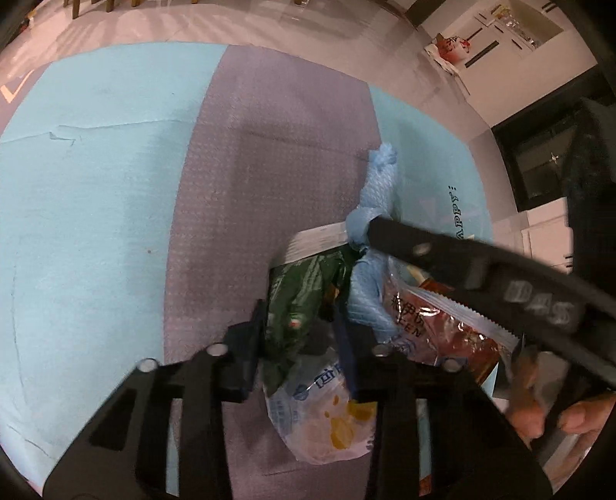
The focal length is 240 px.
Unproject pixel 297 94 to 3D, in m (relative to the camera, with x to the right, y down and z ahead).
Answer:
(-0.001, -0.140, 0.185)

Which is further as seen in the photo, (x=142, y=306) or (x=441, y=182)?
(x=441, y=182)

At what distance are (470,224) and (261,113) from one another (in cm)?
27.6

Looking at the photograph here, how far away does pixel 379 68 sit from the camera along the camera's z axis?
88.2 cm

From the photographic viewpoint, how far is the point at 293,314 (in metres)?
0.104

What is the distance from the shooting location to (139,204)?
0.122 metres

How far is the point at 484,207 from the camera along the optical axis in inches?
11.15

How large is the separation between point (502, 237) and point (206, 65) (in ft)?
4.982

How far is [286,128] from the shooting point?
0.171 meters

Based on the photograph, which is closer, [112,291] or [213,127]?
[112,291]

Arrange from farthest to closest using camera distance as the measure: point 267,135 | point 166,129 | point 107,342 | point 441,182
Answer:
point 441,182 → point 267,135 → point 166,129 → point 107,342

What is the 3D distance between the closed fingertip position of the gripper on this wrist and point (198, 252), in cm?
6.8

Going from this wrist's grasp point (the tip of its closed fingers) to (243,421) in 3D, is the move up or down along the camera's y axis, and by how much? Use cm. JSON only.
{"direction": "down", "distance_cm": 7.5}

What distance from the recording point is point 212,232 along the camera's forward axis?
13.7cm

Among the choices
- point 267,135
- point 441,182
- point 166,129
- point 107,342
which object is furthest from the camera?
point 441,182

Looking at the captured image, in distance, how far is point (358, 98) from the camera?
0.217m

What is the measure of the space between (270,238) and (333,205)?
0.182 ft

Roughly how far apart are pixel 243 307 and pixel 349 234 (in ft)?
0.248

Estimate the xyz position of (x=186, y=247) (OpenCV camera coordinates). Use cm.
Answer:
(-6.7, 0.0, 13.0)

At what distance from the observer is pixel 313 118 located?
0.185m

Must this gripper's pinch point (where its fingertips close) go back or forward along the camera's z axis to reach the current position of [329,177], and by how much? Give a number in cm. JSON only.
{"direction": "forward", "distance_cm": 4.8}

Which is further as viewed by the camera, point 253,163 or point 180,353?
point 253,163

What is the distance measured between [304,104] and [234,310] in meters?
0.178

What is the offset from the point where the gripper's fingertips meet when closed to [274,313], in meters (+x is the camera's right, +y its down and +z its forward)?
(-0.011, -0.005, -0.025)

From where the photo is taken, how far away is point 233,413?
4.62 inches

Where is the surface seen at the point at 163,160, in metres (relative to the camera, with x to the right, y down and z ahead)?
(-0.090, -0.058, 0.132)

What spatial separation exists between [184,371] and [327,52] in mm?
1136
